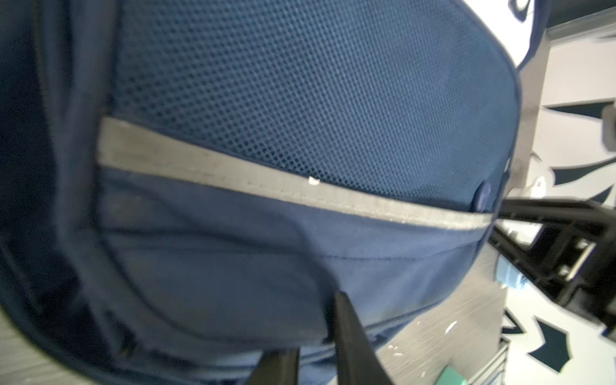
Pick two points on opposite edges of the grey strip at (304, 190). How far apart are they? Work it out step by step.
Physical size ≈ 16.4 cm
Edges: (98, 139), (459, 229)
Apparent size = √((459 − 98)² + (229 − 139)²) = 372 px
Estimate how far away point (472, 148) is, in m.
0.13
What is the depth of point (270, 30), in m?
0.06
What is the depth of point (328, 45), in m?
0.07
